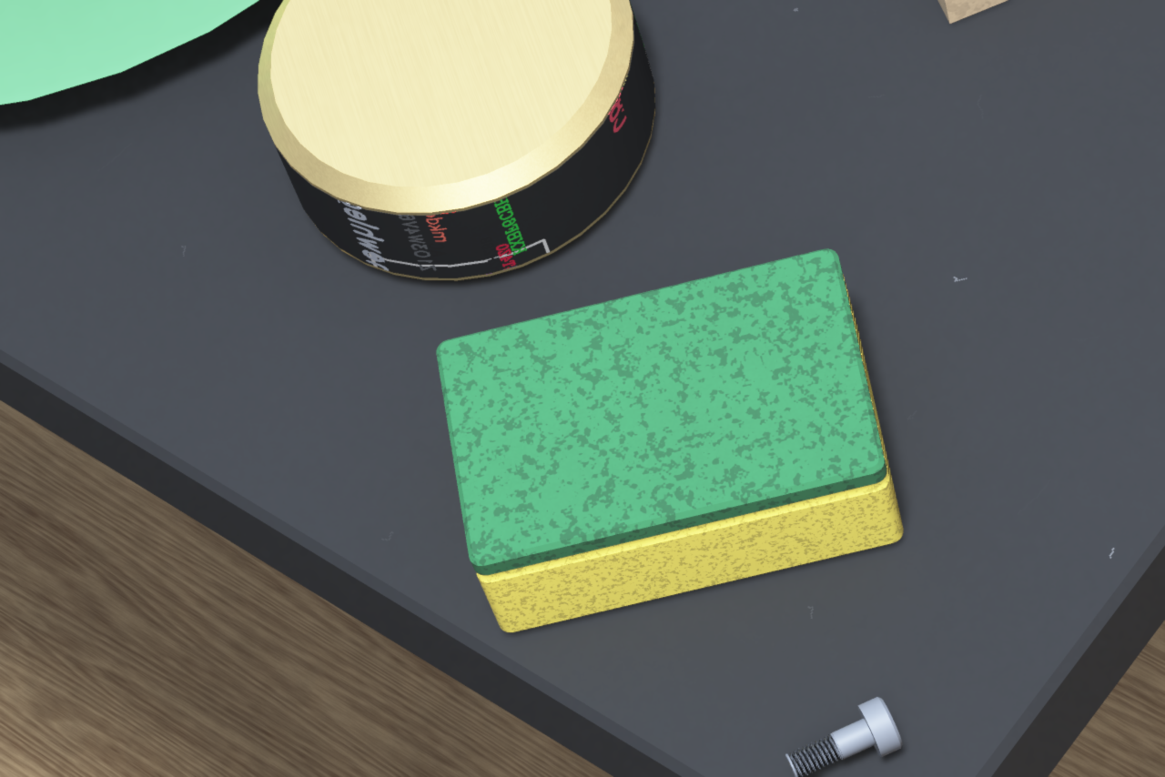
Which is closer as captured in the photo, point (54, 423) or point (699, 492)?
point (699, 492)

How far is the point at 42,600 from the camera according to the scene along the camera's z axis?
2.03 metres

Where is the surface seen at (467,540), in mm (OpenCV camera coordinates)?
(-24, 31, 887)

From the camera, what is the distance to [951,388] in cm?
92.0

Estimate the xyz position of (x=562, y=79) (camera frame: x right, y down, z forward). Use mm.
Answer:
(-4, -67, 939)

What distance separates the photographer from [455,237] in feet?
3.09

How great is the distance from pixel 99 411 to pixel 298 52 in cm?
9.1

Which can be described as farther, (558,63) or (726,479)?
(558,63)

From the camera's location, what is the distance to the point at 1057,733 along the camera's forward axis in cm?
89.1

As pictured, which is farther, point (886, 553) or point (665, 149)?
point (665, 149)

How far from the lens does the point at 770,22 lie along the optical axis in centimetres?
98.0

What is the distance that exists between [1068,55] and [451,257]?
0.14 meters

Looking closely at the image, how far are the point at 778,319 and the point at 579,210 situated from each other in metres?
0.07

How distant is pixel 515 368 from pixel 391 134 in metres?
0.07

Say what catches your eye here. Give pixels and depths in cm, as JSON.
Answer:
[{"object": "can", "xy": [456, 125], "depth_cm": 93.9}, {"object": "sponge", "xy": [666, 441], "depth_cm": 88.9}]

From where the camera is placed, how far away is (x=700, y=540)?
2.914 ft

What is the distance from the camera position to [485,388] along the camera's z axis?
905 millimetres

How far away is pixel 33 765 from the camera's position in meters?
1.99
